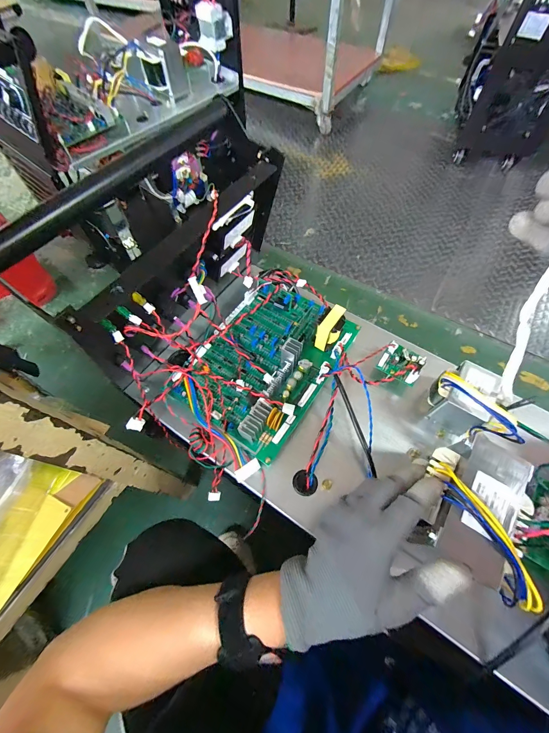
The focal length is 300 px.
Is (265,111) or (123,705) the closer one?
(123,705)

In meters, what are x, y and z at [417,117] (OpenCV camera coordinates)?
(0.832, -1.444, 1.754)

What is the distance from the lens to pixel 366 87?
1.655 meters

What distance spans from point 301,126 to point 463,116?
0.734 m

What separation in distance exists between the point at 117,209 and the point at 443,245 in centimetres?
113.8

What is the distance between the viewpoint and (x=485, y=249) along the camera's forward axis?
113.2cm

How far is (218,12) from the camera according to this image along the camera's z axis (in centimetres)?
75.8

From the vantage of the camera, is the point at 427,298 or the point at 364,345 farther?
the point at 427,298

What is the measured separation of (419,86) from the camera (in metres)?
1.664

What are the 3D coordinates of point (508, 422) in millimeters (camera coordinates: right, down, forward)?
(247, 59, 314)

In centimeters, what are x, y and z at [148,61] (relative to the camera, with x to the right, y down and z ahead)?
(-31.6, -76.7, 76.6)

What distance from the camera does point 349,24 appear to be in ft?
3.867

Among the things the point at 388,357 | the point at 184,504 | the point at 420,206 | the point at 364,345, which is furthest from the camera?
the point at 420,206

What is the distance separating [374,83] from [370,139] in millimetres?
249

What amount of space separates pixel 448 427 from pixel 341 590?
10.28 inches

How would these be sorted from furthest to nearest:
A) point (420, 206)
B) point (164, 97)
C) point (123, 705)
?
point (420, 206) > point (164, 97) > point (123, 705)

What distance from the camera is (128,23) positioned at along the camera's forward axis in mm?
1729

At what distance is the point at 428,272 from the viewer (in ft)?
3.494

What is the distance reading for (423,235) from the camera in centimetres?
117.3

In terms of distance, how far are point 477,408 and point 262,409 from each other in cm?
24.8

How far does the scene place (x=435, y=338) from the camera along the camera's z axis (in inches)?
36.66

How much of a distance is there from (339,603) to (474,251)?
4.244ft

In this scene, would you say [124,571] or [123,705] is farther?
[124,571]
